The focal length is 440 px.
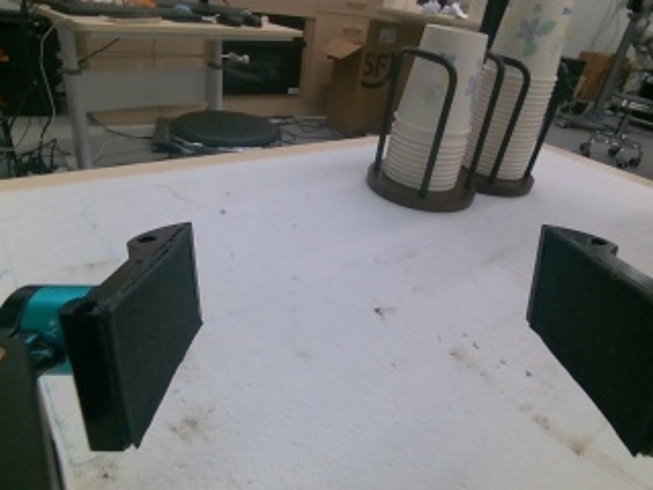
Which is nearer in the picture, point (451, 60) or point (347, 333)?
point (347, 333)

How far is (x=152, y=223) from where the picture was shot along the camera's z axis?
0.323 meters

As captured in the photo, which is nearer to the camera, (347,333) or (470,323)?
(347,333)

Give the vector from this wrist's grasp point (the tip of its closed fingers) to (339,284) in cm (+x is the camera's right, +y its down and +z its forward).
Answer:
(-0.1, 1.8, 17.4)

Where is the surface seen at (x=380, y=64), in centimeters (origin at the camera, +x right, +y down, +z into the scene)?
(32.6, -109.3, 267.5)

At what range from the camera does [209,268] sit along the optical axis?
0.284m

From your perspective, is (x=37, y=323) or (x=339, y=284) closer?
(x=37, y=323)

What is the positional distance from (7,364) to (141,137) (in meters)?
2.448

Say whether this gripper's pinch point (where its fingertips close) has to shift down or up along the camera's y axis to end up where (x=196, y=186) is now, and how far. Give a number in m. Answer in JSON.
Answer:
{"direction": "up", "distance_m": 0.058}

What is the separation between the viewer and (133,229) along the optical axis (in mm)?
312

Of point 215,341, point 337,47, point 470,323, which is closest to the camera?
point 215,341

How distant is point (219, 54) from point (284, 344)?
1999mm

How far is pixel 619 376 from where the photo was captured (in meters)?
0.075

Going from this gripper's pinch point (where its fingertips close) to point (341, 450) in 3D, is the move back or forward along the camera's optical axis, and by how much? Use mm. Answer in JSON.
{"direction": "forward", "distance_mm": 71}

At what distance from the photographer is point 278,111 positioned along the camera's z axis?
117.54 inches

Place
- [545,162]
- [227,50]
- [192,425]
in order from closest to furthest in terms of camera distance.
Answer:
[192,425]
[545,162]
[227,50]

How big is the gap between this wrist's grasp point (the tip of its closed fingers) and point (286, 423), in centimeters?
10.8

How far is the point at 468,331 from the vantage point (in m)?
0.264

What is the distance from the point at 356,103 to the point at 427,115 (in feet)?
8.175

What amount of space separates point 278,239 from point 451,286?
0.128 meters

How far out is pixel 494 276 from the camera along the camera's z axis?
12.66 inches

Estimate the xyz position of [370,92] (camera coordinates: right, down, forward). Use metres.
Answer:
(0.271, -0.944, 2.748)

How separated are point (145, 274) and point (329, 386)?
0.497ft

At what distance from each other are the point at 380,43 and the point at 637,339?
282.3 centimetres

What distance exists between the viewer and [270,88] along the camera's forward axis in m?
2.894

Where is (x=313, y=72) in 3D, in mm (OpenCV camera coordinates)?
(-90, -1161, 2977)

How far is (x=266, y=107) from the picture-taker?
115.36 inches
